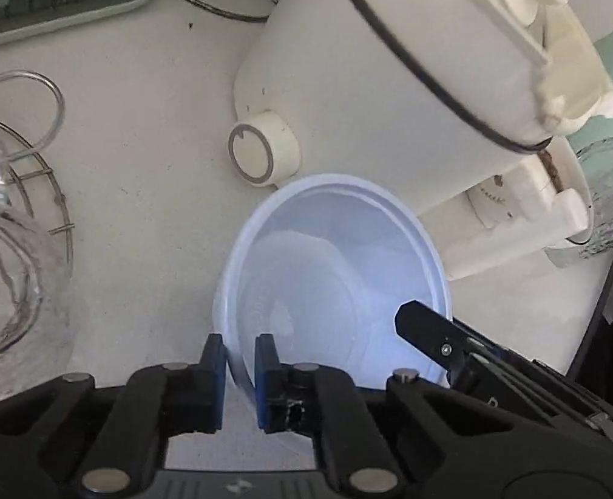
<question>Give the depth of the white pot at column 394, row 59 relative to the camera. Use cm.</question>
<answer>17.4cm or so.</answer>
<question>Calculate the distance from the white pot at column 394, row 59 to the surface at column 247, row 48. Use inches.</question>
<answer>~6.9in</answer>
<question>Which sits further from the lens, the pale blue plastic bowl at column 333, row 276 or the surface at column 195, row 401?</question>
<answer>The more distant is the pale blue plastic bowl at column 333, row 276.</answer>
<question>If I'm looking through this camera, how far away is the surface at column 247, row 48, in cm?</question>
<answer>Around 31.3cm.</answer>
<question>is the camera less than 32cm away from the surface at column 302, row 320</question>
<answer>yes</answer>
